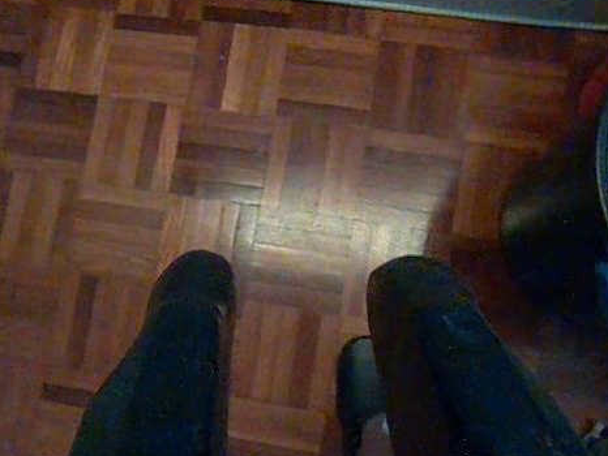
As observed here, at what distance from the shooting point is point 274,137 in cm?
68.1

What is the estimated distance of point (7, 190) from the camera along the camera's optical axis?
2.212 ft

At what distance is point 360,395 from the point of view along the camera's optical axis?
589 mm

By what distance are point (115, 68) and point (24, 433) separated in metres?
0.486

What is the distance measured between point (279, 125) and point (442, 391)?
637 mm

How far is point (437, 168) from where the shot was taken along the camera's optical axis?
2.208 ft

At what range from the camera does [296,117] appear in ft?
2.244

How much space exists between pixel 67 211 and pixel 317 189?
32.6cm

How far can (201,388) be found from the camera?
0.201 ft

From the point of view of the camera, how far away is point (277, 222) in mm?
666

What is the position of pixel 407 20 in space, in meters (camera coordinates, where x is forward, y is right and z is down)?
(0.699, 0.131, -0.266)

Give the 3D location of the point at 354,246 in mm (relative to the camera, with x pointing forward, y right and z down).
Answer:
(661, 61, 24)

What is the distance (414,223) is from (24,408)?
21.29 inches

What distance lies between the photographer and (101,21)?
70.5cm

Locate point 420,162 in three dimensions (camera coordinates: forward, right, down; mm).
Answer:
(674, 143, -82)

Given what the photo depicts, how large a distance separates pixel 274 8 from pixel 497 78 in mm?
299

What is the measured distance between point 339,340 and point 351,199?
174 mm

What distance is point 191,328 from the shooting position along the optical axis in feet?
0.236
